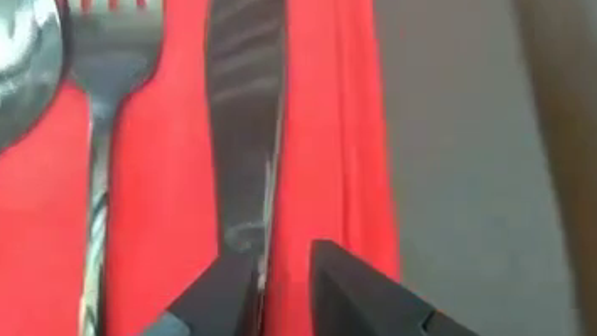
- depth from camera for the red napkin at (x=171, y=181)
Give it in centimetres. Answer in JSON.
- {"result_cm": 12.3}
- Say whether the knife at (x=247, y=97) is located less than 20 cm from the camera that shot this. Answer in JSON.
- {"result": true}
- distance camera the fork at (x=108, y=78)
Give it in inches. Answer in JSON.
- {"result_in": 5.1}
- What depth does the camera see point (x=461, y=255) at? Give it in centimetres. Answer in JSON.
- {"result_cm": 12.5}
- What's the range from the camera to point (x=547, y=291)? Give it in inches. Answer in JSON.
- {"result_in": 4.8}
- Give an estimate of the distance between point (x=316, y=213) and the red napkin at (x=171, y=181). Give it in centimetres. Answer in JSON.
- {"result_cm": 3.4}
